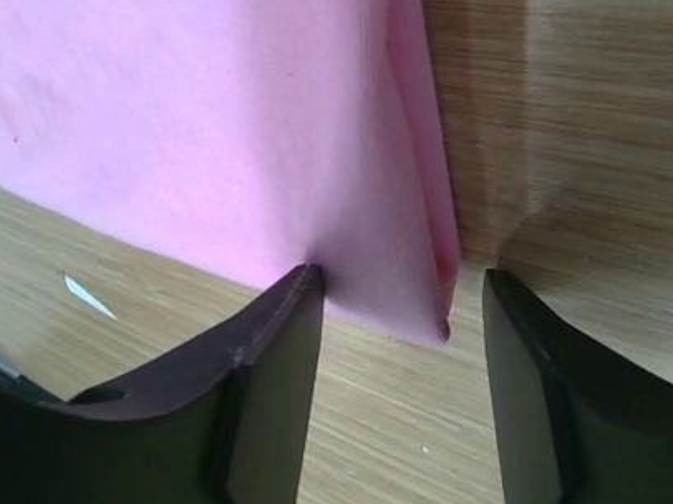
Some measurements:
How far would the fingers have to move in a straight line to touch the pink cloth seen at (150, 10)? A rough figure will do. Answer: 8 centimetres.
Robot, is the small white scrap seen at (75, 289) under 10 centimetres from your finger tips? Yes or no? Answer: No.
